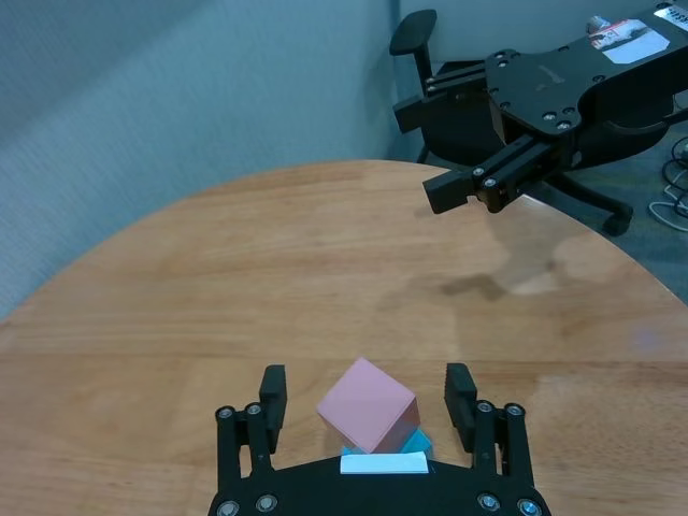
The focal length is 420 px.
Where in the image can you see a black office chair? Don't guess: give "not visible" if it isn't shown. -> (x=412, y=33)
Point to the pink cube. Don't guess: give "not visible" if it isn't shown. -> (x=366, y=406)
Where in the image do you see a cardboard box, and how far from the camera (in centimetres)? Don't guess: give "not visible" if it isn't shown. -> not visible
